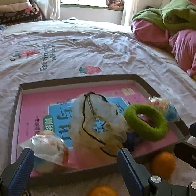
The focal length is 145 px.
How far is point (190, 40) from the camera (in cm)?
47.0
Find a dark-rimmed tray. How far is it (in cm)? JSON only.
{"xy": [14, 115], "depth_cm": 24.2}
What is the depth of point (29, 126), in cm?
25.3
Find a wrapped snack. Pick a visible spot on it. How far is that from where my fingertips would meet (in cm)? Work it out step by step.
Where the fingertips would meet: pixel (77, 150), depth ≈ 13.1 cm
Wrapped snack: pixel (47, 148), depth ≈ 15.1 cm
Ahead = object depth - fingertip depth = 15.1 - 13.1 = 2.0 cm
Right of the fingertips ≈ -3.3 cm
Down from the fingertips ≈ 0.5 cm
Total distance = √(ahead² + right² + down²) = √(2.0² + (-3.3)² + 0.5²) = 3.9 cm
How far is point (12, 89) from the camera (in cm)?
33.9
